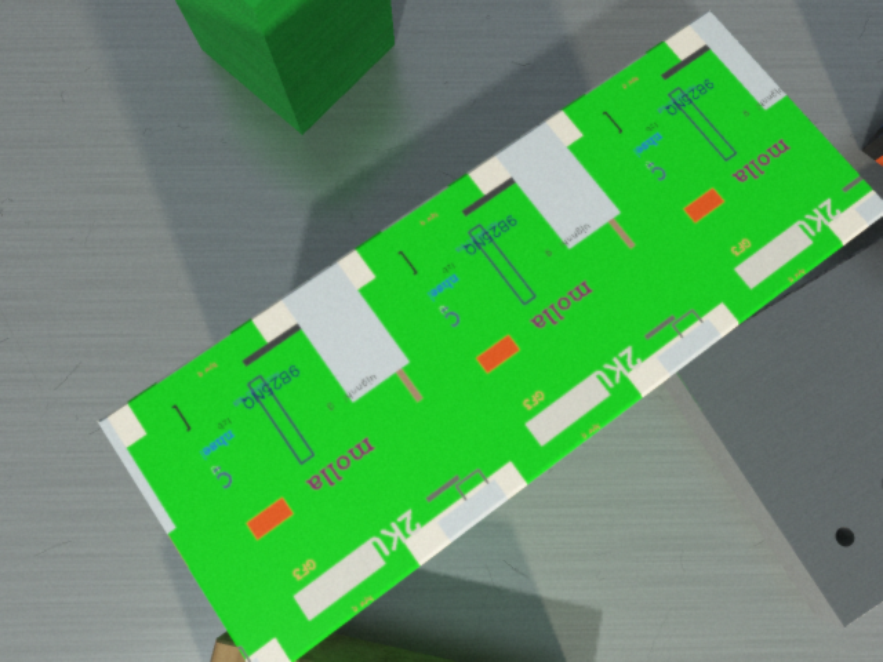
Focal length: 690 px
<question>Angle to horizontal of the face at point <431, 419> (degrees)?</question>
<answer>0°</answer>
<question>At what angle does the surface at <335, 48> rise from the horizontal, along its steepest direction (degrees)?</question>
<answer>90°</answer>
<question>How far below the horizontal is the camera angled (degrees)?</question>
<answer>78°</answer>
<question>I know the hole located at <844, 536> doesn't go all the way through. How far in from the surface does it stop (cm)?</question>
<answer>1 cm</answer>
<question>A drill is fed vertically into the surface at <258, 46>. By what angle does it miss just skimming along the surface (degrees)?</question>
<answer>0°</answer>
